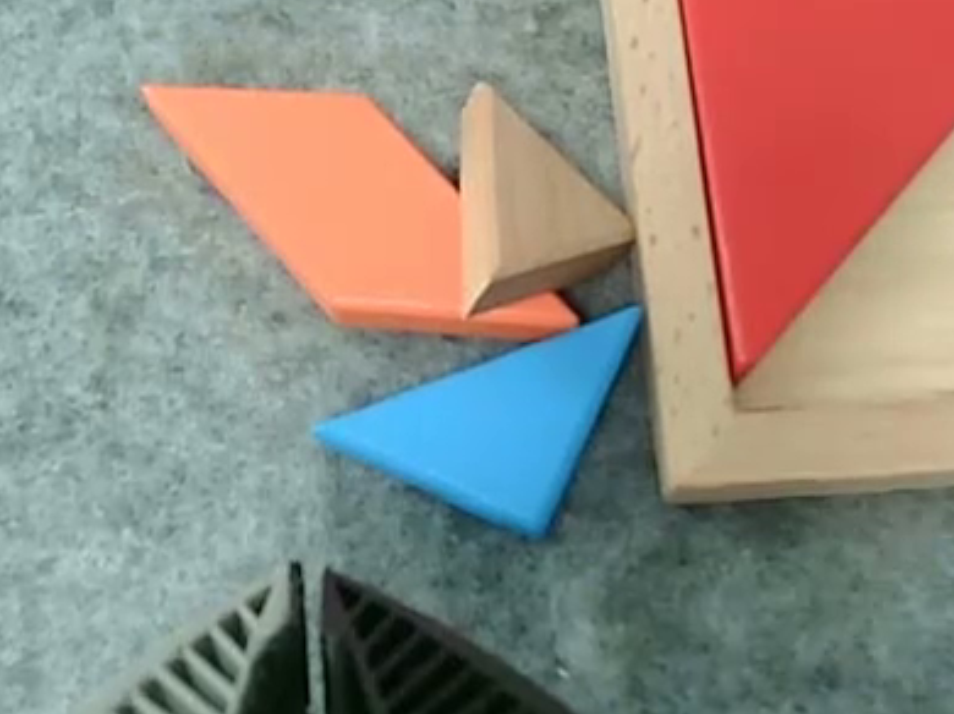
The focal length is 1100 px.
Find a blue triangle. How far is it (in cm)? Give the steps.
Position in the image: (490, 438)
Endpoints: (476, 367), (538, 534)
Span in pixels = sqrt((538 - 476)**2 + (534 - 367)**2) = 178 px
True span ~ 2.4 cm
Distance = focal length * true span / span in pixels = 1100 * 2.4 / 178 = 14.8 cm
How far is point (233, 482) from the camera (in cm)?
15.9
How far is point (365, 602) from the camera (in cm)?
12.0
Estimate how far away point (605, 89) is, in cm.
17.0
